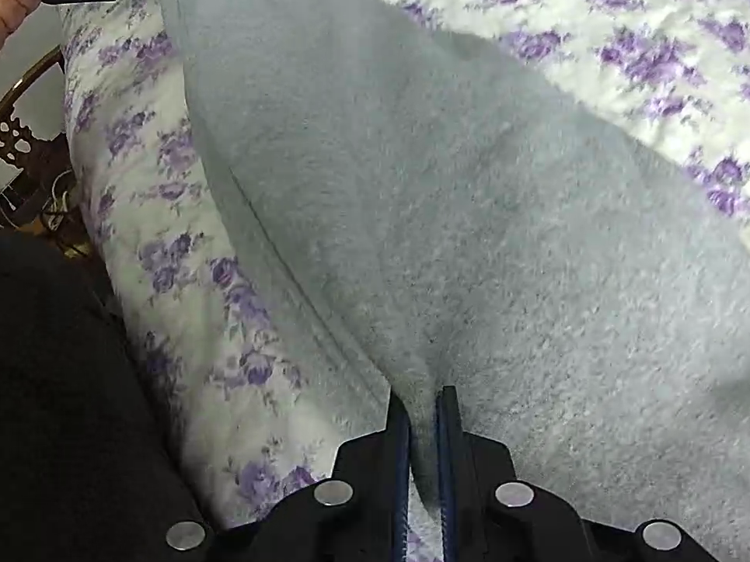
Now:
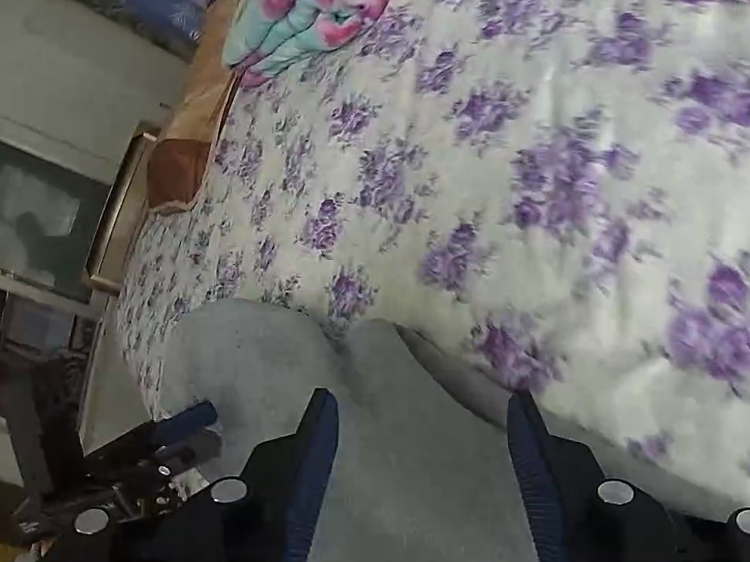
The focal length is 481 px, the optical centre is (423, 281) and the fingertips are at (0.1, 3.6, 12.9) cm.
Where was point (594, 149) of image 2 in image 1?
[680, 59]
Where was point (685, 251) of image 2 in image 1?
[712, 139]
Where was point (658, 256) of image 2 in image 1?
[695, 130]
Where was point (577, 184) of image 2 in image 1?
[659, 65]
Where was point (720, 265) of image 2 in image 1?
[732, 158]
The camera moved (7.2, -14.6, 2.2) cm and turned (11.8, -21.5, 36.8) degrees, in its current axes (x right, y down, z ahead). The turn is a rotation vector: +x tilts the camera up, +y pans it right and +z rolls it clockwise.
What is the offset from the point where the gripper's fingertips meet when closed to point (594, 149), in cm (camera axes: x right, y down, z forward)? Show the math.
Same point in image 1: (680, 59)
Lens distortion: too large to triangulate
Depth ≈ 22.6 cm
Right of the camera ≈ 8.7 cm
Down from the camera ≈ -6.7 cm
Offset = (right, down, depth) - fingertips = (8.7, -6.7, 22.6) - (0.1, 3.6, 12.9) = (8.6, -10.3, 9.7) cm
Between the fingers? no
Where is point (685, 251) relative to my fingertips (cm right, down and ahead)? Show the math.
Same point in image 1: (712, 139)
Lens distortion: too large to triangulate
Depth ≈ 17.7 cm
Right of the camera ≈ 10.8 cm
Down from the camera ≈ -1.2 cm
Offset = (right, down, depth) - fingertips = (10.8, -1.2, 17.7) - (0.1, 3.6, 12.9) = (10.7, -4.8, 4.8) cm
Between the fingers? no
